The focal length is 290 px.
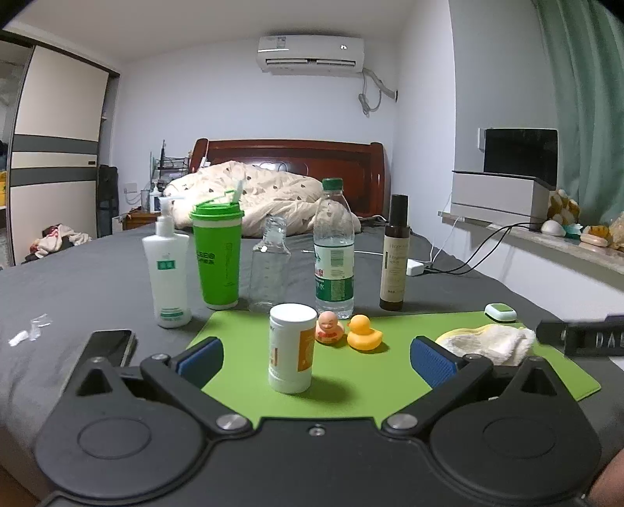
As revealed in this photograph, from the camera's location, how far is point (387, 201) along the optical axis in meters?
2.106

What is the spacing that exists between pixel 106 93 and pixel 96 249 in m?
2.265

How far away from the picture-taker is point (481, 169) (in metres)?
0.991

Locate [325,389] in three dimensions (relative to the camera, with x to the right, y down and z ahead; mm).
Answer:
(7, 125, 284)

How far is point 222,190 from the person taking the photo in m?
1.246

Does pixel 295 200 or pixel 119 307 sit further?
pixel 295 200

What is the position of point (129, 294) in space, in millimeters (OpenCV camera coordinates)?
(-365, 50, 473)

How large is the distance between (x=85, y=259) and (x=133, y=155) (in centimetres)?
196.1

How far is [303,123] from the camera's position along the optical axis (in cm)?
202.5

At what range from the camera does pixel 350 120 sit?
6.617 feet

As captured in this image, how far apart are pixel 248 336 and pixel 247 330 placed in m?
0.020

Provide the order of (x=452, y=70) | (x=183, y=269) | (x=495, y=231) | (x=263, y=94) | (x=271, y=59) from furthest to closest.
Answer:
(x=263, y=94)
(x=271, y=59)
(x=452, y=70)
(x=495, y=231)
(x=183, y=269)

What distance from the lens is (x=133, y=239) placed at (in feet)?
3.191

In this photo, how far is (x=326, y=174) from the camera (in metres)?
2.040

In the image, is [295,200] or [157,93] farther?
[157,93]

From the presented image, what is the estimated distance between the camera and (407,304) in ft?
1.727

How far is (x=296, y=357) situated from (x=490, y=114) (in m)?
1.214

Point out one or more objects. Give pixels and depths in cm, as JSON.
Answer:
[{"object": "orange label", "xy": [305, 349], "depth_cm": 26.3}, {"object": "lotion pump bottle", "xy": [168, 273], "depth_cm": 36.4}, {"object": "green mat", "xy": [351, 390], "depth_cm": 28.3}, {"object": "phone", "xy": [111, 343], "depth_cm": 29.2}]
